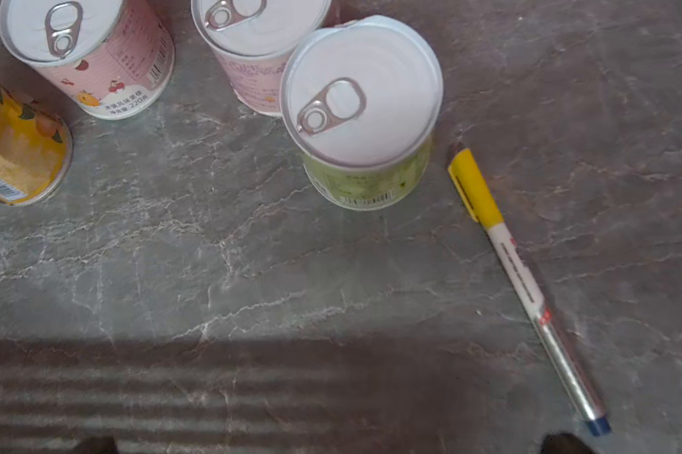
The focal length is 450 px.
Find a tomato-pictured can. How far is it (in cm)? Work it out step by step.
Location: (361, 89)
Opposite edges: (290, 134), (442, 95)
Size in pixels = √((442 − 290)² + (134 − 95)²) = 157 px
True size ≈ 7.1 cm
Depth = focal length × true size / size in pixels = 450 × 7.1 / 157 = 20.4 cm
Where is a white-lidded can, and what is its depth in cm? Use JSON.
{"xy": [79, 24], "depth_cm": 24.7}
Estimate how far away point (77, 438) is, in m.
0.245
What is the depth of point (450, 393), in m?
0.226
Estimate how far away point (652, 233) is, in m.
0.233
